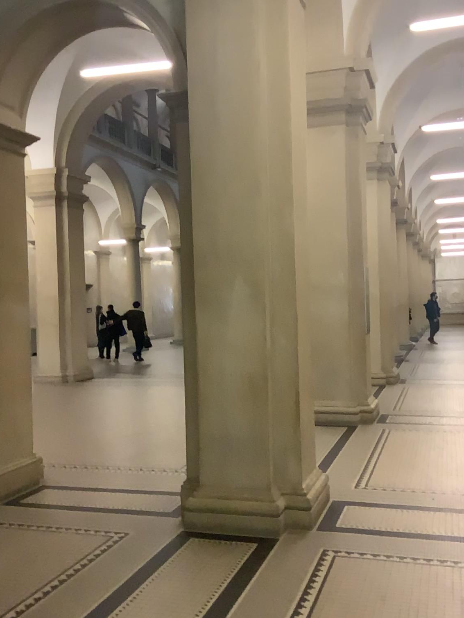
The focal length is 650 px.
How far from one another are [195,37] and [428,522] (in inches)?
151

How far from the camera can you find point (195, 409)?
15.5ft

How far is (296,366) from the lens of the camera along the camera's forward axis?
15.6 feet

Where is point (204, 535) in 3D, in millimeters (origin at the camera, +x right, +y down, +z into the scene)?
(-191, 1561, 4500)

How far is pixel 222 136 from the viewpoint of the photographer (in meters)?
4.63

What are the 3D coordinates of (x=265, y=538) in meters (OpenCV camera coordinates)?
(0.23, 1.54, 4.37)

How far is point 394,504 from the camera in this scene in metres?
4.78

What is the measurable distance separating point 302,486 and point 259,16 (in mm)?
3457

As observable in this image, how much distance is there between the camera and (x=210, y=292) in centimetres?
469

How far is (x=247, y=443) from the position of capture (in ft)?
15.1

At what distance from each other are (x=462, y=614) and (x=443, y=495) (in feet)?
5.51

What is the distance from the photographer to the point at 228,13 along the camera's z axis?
466 centimetres

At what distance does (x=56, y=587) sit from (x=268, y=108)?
135 inches

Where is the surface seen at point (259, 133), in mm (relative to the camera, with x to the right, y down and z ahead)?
(198, -1266, 4661)

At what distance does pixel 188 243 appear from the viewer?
480cm

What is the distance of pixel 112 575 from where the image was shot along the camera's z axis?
3897mm

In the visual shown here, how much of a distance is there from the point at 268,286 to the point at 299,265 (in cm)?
42
